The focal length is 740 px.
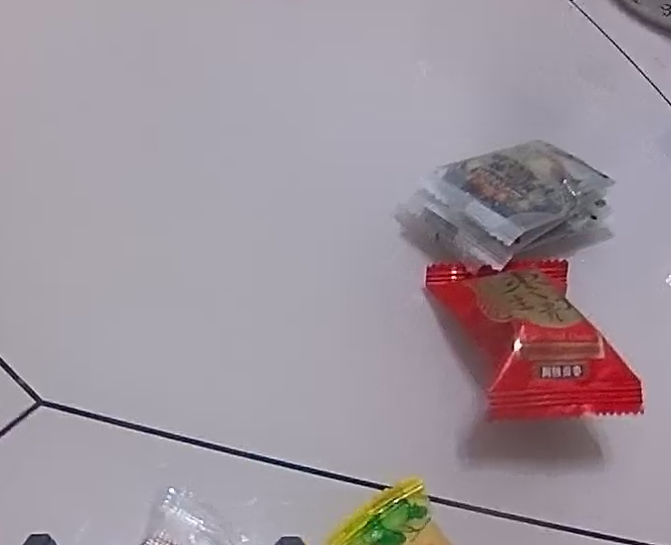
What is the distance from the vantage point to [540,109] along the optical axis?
346 mm

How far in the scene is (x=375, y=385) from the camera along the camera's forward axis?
0.740 feet

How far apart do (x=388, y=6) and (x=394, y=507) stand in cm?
27.8

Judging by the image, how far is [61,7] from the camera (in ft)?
1.072

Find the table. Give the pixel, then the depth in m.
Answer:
(186,137), 0.278 m

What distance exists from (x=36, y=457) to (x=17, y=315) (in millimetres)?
49

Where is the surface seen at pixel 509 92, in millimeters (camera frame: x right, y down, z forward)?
(87, -88, 348)

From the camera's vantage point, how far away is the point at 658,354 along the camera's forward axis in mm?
263

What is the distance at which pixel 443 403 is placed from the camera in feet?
0.745

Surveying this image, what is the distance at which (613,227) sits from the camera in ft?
0.991

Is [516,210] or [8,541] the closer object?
[8,541]

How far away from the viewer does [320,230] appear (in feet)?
0.858

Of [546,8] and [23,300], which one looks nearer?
[23,300]

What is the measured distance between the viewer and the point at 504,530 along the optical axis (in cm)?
20.4

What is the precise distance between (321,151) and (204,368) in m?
0.110

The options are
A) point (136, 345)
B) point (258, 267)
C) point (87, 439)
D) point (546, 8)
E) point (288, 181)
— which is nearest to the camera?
point (87, 439)

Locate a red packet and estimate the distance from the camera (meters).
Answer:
(534, 337), 0.208 meters

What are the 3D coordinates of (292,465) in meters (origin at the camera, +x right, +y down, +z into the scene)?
(-0.011, 0.054, 0.203)

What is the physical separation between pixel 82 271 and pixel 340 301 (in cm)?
8.4
